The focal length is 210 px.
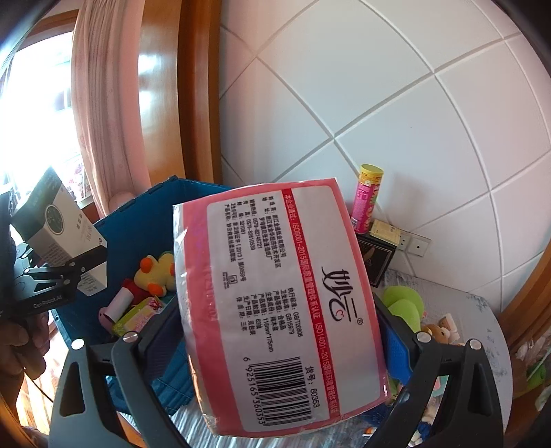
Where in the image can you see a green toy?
(403,307)

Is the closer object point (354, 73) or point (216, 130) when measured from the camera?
point (354, 73)

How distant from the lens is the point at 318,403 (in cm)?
6.9

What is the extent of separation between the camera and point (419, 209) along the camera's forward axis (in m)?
0.601

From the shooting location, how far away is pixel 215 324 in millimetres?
81

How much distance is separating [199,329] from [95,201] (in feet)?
5.254

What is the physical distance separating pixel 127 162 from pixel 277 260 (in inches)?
67.13

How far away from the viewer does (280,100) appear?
2.062 ft

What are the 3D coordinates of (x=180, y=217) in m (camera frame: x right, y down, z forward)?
(-0.047, -0.008, 0.098)

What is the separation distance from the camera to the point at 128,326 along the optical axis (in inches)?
15.06

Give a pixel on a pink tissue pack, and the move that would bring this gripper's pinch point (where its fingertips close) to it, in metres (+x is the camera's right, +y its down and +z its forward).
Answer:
[276, 293], offset (-0.001, -0.012, -0.044)

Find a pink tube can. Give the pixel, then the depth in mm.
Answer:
(367,200), 561 mm

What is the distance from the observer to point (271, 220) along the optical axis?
0.097 m

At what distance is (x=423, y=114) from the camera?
44.5 centimetres

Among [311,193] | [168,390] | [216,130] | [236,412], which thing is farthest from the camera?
[216,130]

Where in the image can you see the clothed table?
(475, 310)

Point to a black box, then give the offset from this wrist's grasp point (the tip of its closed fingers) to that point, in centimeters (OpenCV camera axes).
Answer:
(374, 258), offset (31.8, 4.6, 49.9)

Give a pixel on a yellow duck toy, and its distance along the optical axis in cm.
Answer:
[155, 272], 52.4 cm

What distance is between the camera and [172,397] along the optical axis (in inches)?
9.94

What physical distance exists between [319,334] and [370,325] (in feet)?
0.081

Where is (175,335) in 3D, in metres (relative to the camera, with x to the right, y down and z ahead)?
(-0.048, 0.049, 0.085)

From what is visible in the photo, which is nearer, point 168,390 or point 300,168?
point 168,390

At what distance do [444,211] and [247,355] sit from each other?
771 mm
